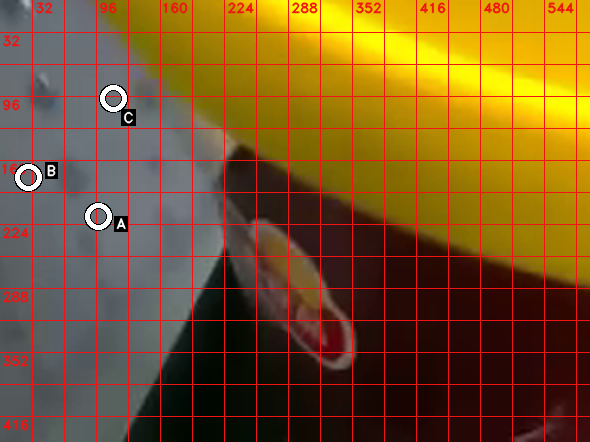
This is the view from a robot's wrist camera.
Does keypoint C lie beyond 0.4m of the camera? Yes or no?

no

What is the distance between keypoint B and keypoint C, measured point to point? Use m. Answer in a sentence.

Between keypoint B and keypoint C, the distance is 0.027m.

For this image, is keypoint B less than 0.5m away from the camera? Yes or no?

yes

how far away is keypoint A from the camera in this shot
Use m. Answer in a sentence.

In this image, the depth of keypoint A is roughly 0.243m.

